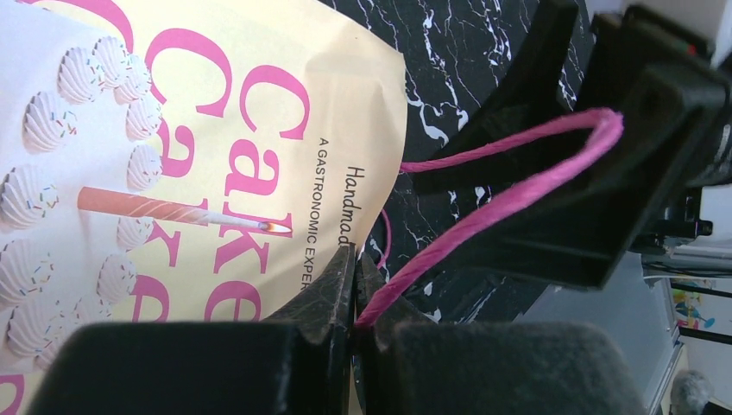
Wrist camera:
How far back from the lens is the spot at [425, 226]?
I'd say 352 millimeters.
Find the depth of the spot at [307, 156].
167 millimeters, roughly.
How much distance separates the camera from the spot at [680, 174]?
Somewhere near 129 millimeters.
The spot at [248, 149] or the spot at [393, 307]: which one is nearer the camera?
That would be the spot at [393, 307].
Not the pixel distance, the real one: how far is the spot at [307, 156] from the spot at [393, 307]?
My estimate is 97 millimeters.
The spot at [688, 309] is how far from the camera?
It's about 2276 millimeters away.
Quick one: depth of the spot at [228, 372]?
Depth: 32 millimeters.
